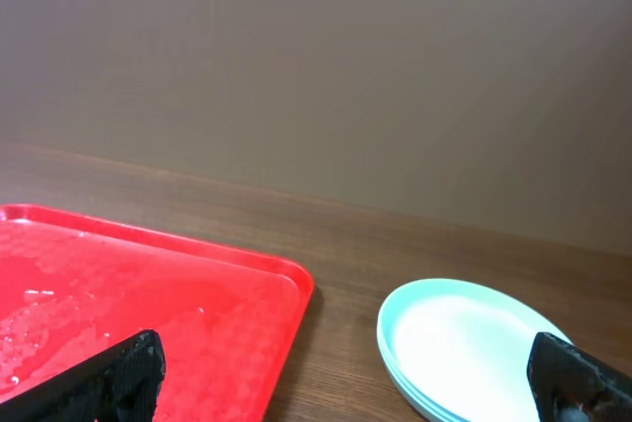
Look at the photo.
Can you tell me the distance from the gripper's fingers to the red tray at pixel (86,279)? Reply in plain English. Answer: The gap between the jaw tips and the red tray is about 38.0 centimeters.
